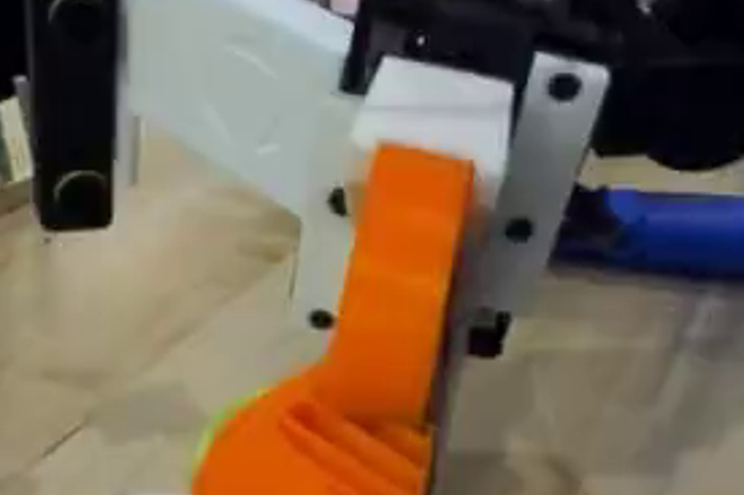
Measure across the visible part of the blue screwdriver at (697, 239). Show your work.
Real size ~ 4.7 cm
Endpoints: (694, 277), (701, 193)
Size in the image = sqrt((701 - 694)**2 + (277 - 193)**2) = 84 px
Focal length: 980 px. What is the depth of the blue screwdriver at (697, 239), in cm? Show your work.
Distance from the camera = focal length * real size / size in the image = 980 * 4.7 / 84 = 54.8 cm
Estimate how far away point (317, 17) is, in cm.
27.6
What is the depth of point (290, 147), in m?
0.281
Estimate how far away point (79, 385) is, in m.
0.476
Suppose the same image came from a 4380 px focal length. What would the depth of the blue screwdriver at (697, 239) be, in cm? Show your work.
Distance from the camera = focal length * real size / size in the image = 4380 * 4.7 / 84 = 245.1 cm
